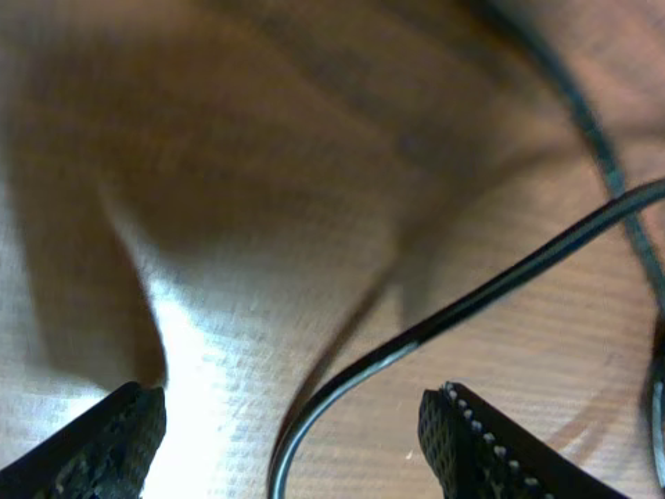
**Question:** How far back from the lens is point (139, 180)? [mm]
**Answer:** About 79 mm.

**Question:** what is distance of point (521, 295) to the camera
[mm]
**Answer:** About 120 mm.

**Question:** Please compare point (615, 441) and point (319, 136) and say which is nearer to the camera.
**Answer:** Point (319, 136).

